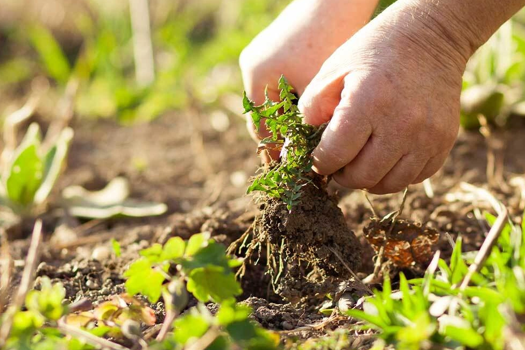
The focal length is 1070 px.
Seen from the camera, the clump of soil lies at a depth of 0.646 metres.
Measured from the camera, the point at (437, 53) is 0.598 metres away.
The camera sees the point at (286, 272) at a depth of 0.655 metres.
